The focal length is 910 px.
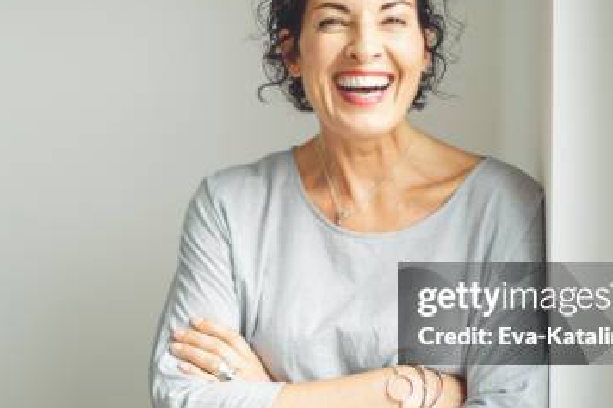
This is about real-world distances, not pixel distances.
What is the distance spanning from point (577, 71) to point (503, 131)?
2.31 ft

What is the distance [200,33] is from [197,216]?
808 mm

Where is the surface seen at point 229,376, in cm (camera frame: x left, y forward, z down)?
(11, 134, 25)

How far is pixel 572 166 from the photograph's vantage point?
127 cm

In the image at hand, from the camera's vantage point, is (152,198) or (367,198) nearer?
(367,198)

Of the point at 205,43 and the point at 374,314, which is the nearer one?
the point at 374,314

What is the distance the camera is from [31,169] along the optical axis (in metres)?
2.23

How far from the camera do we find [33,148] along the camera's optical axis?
87.6 inches

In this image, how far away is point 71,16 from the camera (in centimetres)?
220

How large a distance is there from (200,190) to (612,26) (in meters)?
0.71

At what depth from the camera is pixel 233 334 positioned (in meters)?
1.40

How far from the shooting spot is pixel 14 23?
2210 mm

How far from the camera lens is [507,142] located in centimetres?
191

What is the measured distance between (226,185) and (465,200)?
40 cm

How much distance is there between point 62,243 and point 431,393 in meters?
1.23

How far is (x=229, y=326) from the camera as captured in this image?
4.67 ft

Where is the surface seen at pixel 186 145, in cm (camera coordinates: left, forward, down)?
(29, 220, -14)

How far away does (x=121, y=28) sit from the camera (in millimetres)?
2190

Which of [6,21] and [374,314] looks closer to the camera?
[374,314]

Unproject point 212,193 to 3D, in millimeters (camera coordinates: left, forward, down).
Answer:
(157, 1519, -17)

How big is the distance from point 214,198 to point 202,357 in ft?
0.94
